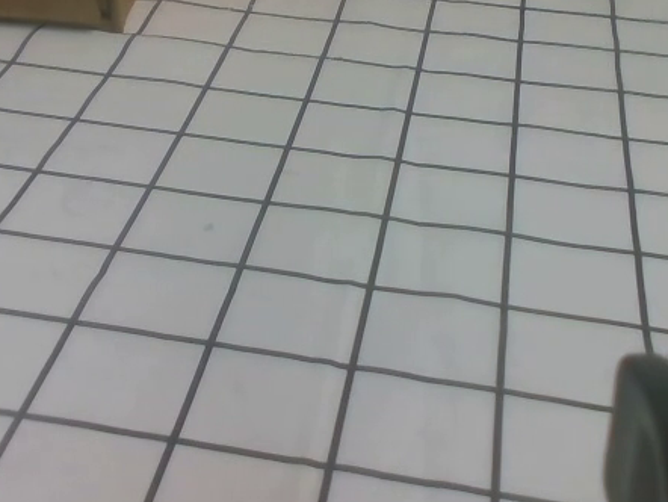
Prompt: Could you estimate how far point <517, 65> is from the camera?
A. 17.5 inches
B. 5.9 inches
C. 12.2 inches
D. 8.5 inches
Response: A

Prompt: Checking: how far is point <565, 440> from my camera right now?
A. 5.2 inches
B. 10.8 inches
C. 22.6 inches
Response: B

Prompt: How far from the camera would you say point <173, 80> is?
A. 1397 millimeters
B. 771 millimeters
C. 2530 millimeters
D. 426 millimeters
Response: D

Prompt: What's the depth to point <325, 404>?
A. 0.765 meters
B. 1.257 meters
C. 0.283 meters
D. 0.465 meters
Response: C

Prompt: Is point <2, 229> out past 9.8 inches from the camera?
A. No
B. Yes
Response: B

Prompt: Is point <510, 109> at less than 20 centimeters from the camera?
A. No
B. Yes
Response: A

